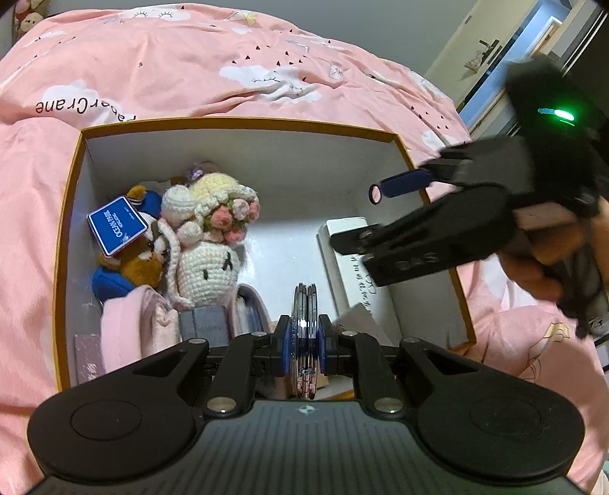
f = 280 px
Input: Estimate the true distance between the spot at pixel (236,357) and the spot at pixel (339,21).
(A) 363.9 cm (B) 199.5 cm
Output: B
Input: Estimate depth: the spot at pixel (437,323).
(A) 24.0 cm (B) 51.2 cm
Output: A
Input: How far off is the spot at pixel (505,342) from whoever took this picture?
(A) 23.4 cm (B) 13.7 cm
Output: A
